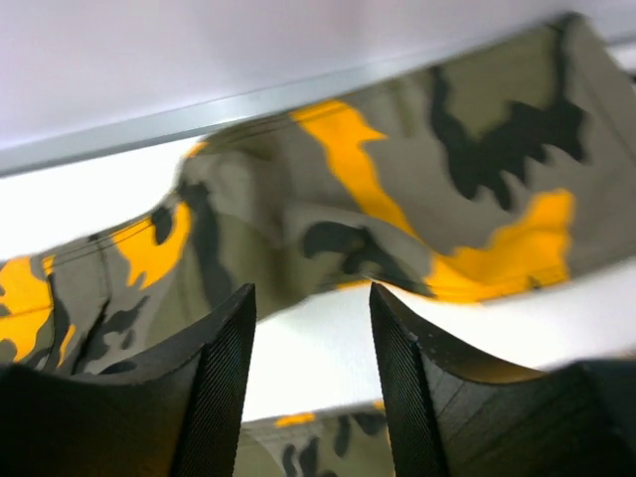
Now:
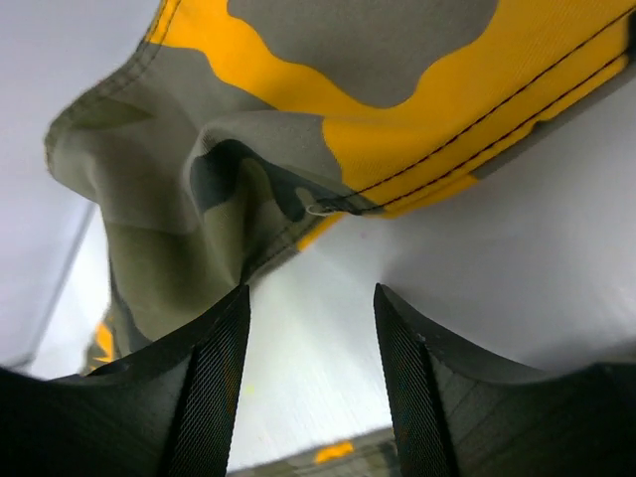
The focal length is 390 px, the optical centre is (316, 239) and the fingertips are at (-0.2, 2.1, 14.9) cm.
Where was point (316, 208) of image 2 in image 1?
[372, 275]
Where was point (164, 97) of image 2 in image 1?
[281, 154]
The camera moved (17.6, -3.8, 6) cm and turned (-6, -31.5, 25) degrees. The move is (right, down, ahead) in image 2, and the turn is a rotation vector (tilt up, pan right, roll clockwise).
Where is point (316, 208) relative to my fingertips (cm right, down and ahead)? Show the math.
Match in image 1: (372, 275)
Lens distortion: small
With the camera's turn undone = (372, 275) rotated by (6, 31.5, -25) degrees = (635, 147)
Shift in x = 635 - 316 = 319 px
Pixels from centre = 635 - 316 = 319 px
Depth = (focal length * move right - pixels from centre * move ahead) / shift = (390 * 17.6 - 319 * 6) / 319 = (6864 - 1914) / 319 = 4950 / 319 = 15.5 cm
Right of the camera = (x - centre x) * depth / focal length = (316 - 316) * 15.5 / 390 = 0.0 cm
Down from the camera = (y - centre y) * depth / focal length = (208 - 239) * 15.5 / 390 = -1.2 cm
Offset = (right, down, depth) - fingertips = (0.0, -1.2, 15.5) - (-0.2, 2.1, 14.9) = (0.2, -3.3, 0.6) cm
Between the fingers? no
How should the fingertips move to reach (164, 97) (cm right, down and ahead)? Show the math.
Match in image 1: (281, 154)
Lens distortion: small
With the camera's turn undone = (281, 154) rotated by (6, 31.5, -25) degrees = (455, 77)
Shift in x = 455 - 164 = 291 px
Pixels from centre = 455 - 316 = 139 px
Depth = (focal length * move right - pixels from centre * move ahead) / shift = (390 * 17.6 - 139 * 6) / 291 = (6864 - 834) / 291 = 6030 / 291 = 20.7 cm
Right of the camera = (x - centre x) * depth / focal length = (164 - 316) * 20.7 / 390 = -8.1 cm
Down from the camera = (y - centre y) * depth / focal length = (97 - 239) * 20.7 / 390 = -7.5 cm
Offset = (right, down, depth) - fingertips = (-8.1, -7.5, 20.7) - (-0.2, 2.1, 14.9) = (-7.9, -9.6, 5.8) cm
Between the fingers? no
